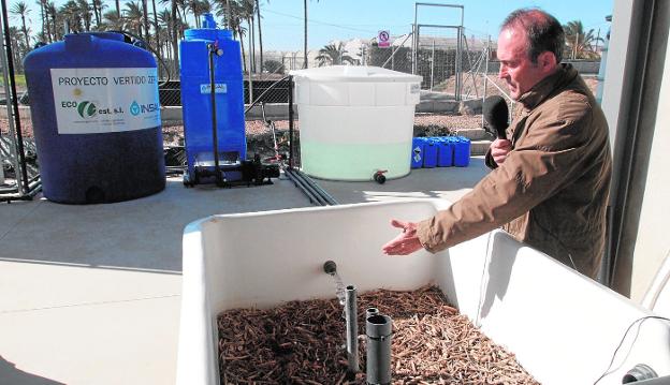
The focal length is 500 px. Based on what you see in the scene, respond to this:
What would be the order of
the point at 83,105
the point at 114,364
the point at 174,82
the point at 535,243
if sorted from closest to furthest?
the point at 535,243 → the point at 114,364 → the point at 83,105 → the point at 174,82

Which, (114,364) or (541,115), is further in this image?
(114,364)

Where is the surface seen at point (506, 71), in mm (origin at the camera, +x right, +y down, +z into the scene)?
(568, -402, 1666)

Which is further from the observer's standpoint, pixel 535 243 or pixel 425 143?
pixel 425 143

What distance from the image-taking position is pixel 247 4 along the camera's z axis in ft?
91.9

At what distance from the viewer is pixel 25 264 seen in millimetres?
3277

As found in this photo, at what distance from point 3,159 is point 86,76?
4.25 m

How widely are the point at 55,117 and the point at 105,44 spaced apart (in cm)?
77

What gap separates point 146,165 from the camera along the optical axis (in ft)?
15.9

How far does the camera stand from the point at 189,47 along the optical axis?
198 inches

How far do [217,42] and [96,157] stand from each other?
5.35ft

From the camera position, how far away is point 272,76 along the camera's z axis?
24750mm

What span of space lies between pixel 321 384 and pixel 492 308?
65cm

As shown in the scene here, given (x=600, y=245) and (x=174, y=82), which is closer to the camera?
(x=600, y=245)

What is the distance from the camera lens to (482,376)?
1603mm

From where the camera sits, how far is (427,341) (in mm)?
1828

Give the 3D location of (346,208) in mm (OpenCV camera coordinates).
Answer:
(45, 64, 1988)

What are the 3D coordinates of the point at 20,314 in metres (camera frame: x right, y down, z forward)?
(-1.62, 0.63, 2.59)

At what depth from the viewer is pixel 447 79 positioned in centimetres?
2202

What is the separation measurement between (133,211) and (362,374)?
342 centimetres

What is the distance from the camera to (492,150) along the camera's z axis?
184cm

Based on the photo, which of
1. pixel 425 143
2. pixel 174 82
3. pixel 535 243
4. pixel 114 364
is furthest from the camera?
pixel 174 82

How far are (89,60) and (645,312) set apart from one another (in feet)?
14.5
